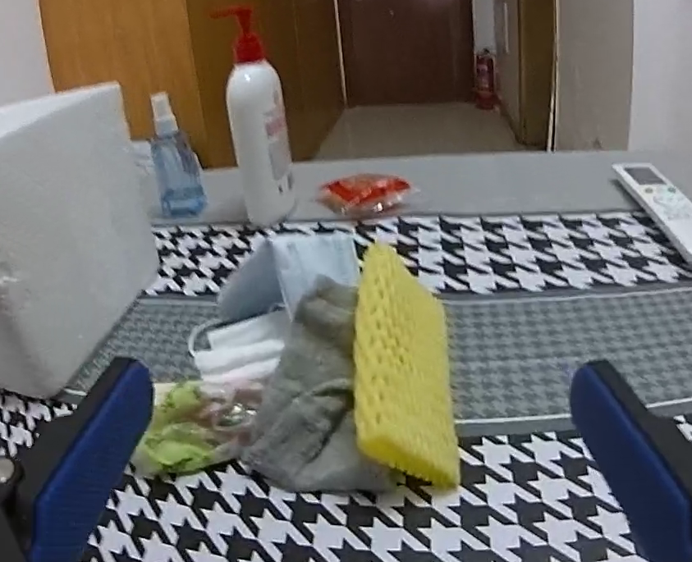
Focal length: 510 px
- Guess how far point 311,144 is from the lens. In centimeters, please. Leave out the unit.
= 285.9
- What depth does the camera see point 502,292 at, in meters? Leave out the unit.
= 0.333
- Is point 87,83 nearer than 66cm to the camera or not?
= No.
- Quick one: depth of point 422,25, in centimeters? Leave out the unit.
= 343.2
